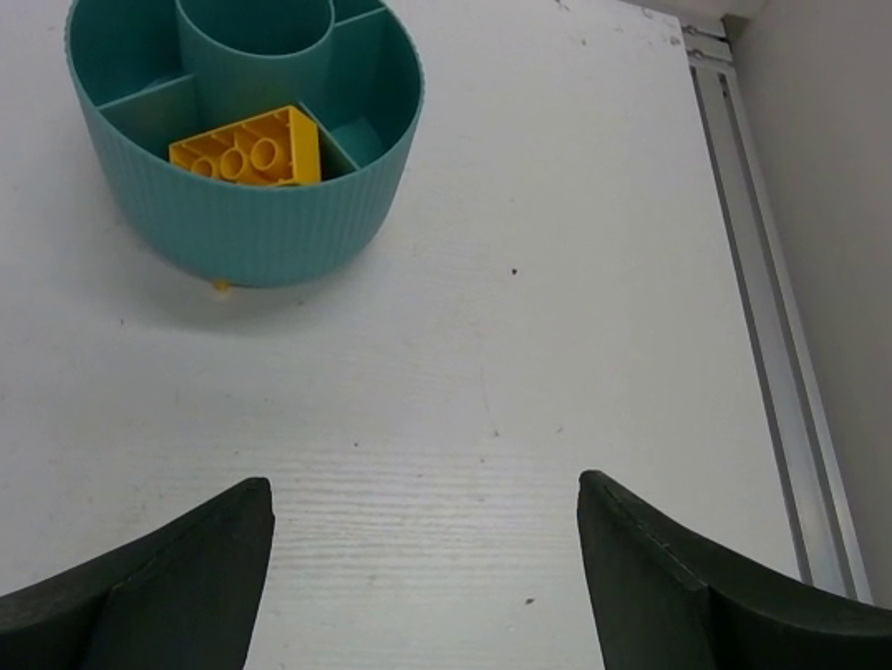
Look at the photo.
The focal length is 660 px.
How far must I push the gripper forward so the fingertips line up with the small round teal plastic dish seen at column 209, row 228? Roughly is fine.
152 mm

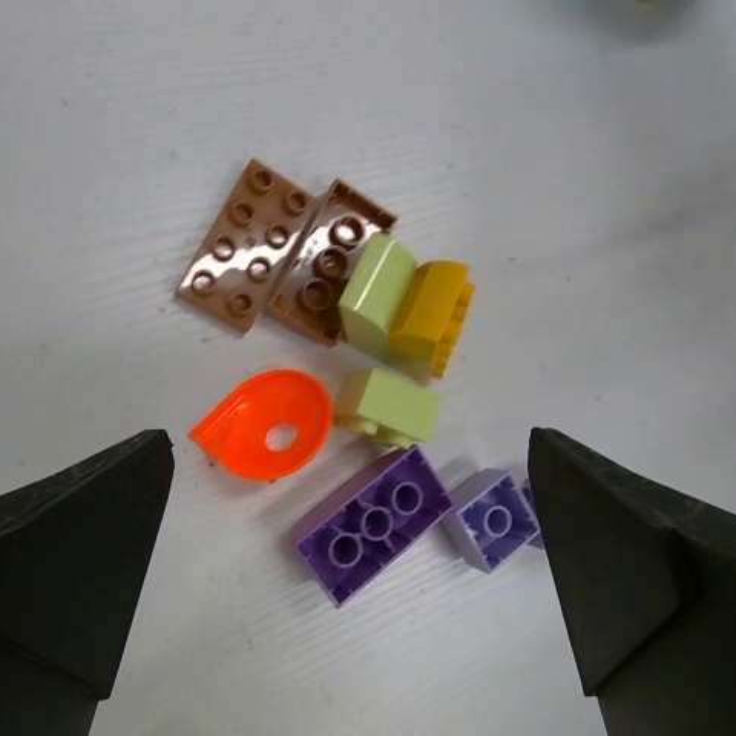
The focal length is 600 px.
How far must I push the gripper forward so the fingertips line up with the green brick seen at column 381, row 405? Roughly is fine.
54 mm

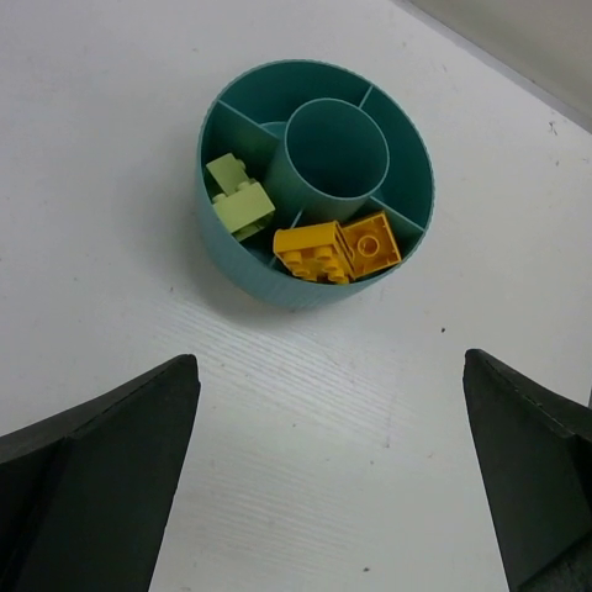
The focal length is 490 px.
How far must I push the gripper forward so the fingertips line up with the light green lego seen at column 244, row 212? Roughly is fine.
135 mm

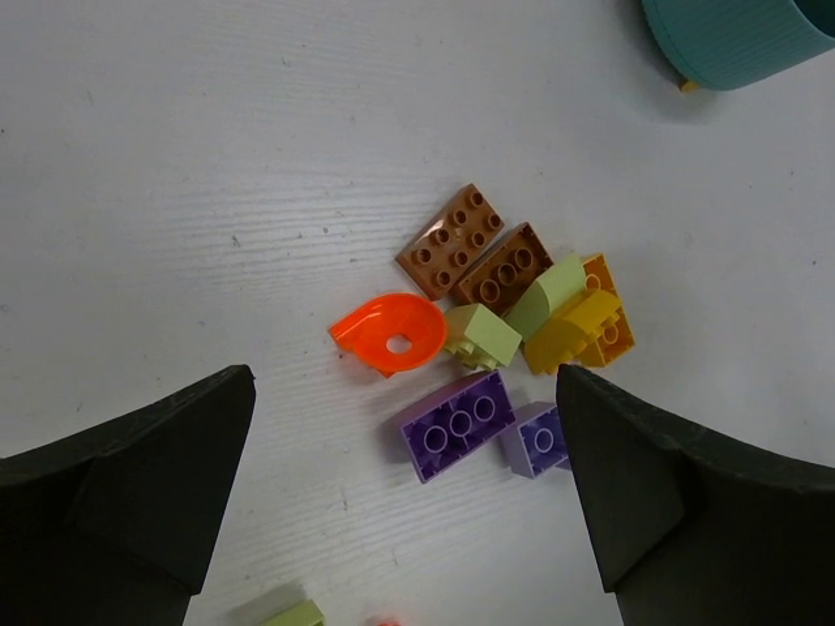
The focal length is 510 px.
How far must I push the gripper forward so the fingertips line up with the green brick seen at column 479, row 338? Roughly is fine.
72 mm

